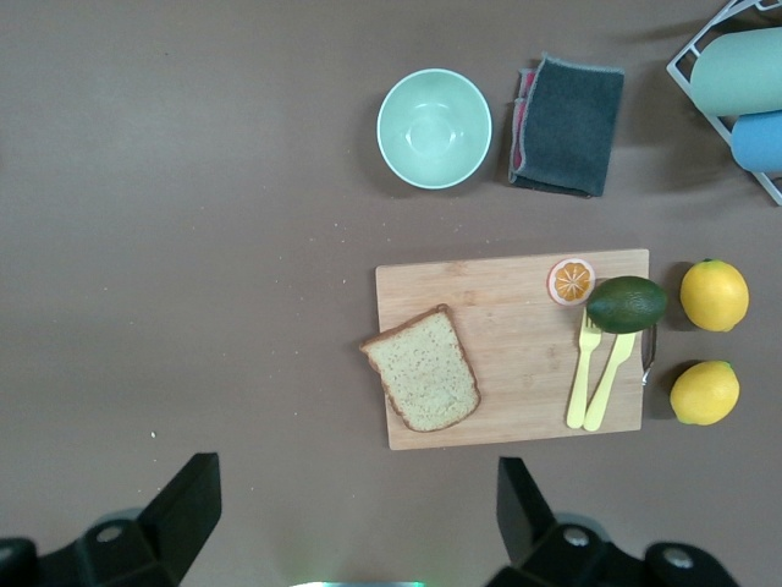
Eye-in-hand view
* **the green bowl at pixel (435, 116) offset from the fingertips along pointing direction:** 38.7 cm
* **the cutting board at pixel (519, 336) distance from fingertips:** 44.8 cm
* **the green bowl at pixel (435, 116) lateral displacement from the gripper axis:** right: 6.1 cm
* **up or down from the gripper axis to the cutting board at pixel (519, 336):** down
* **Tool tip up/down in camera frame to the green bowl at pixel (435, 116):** up
